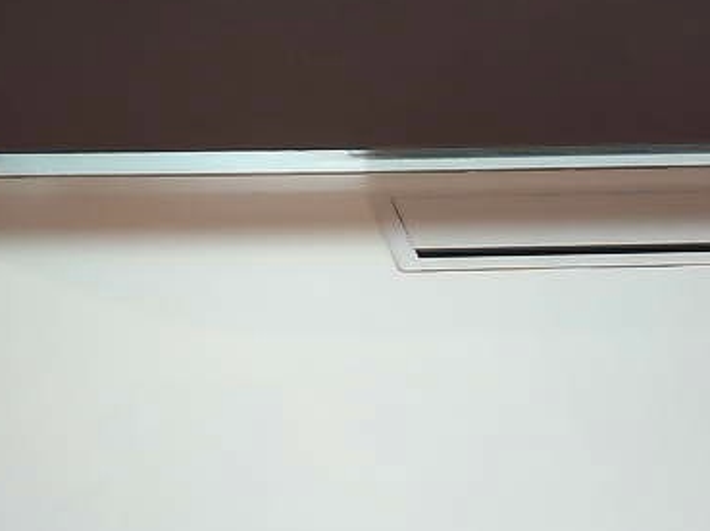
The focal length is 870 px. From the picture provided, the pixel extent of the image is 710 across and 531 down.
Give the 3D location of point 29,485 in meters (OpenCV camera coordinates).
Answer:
(-0.127, 0.086, 0.331)

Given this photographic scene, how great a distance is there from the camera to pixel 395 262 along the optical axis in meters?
0.52

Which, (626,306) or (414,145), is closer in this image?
(626,306)

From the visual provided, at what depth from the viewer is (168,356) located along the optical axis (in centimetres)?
41.7

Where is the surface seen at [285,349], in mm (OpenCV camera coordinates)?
(-34, 41, 429)

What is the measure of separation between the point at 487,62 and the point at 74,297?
31.6 centimetres

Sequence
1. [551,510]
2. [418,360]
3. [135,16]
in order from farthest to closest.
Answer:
[135,16]
[418,360]
[551,510]

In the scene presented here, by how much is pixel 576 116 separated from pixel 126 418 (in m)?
0.40

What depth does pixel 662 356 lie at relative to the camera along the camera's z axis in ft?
1.45

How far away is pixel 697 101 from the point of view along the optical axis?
0.64 meters

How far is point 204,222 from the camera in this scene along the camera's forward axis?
1.825ft

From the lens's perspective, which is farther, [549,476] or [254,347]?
[254,347]

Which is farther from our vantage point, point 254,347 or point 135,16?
point 135,16

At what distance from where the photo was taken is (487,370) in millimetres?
424

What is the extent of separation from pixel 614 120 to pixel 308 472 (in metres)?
0.40

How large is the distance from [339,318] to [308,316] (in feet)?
0.05

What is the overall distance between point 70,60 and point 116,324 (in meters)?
0.21

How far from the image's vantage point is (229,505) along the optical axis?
1.083ft

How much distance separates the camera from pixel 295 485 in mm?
342

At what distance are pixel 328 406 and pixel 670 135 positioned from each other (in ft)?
1.26

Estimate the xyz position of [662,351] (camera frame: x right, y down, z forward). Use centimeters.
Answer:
(15.0, 4.2, 44.7)

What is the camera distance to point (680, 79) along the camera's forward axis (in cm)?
62.6

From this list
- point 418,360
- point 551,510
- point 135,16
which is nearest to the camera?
point 551,510
